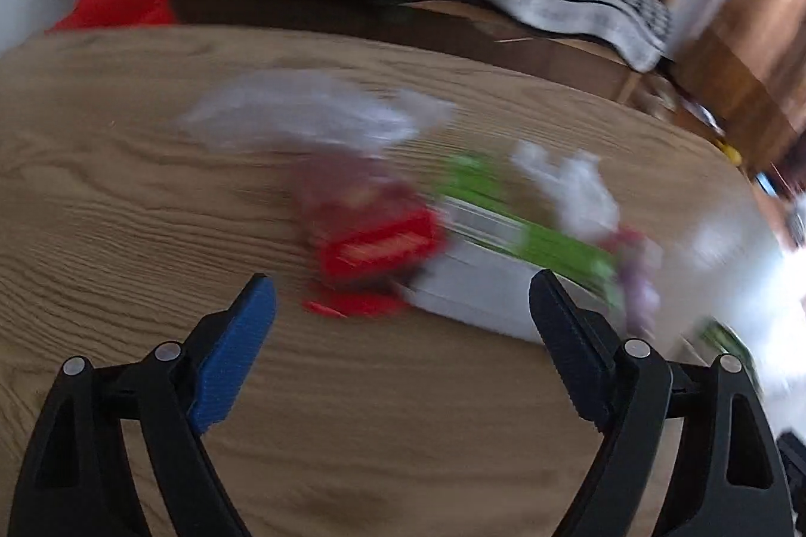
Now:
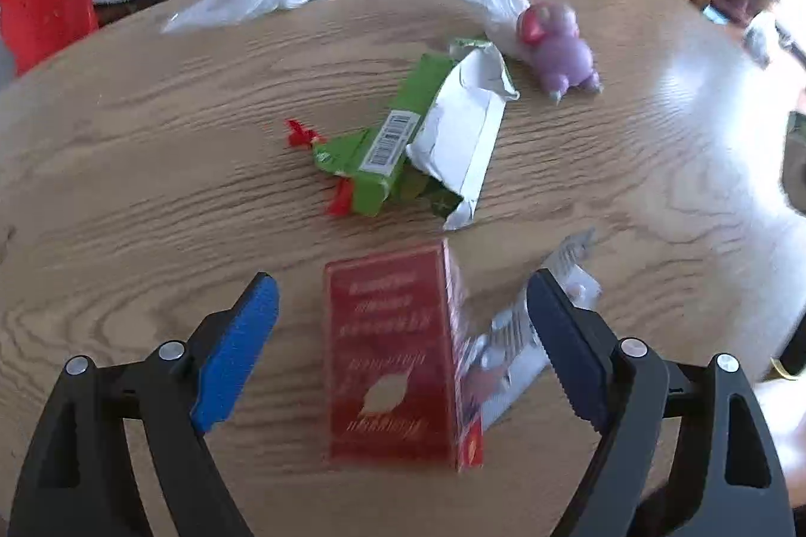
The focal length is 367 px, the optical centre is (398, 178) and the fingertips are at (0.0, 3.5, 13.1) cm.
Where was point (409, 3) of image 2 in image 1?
[475, 147]
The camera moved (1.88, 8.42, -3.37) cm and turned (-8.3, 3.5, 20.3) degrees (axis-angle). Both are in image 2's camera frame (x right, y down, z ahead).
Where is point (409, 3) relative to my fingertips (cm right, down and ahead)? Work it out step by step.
In image 1: (475, 147)
Lens distortion: too large to triangulate
Depth: about 31.3 cm
Right of the camera: about 1.1 cm
Down from the camera: about -16.2 cm
From the fingertips = (right, down, depth) - fingertips = (1.1, -16.2, 31.3) - (0.0, 3.5, 13.1) = (1.1, -19.7, 18.2) cm
Between the fingers? no
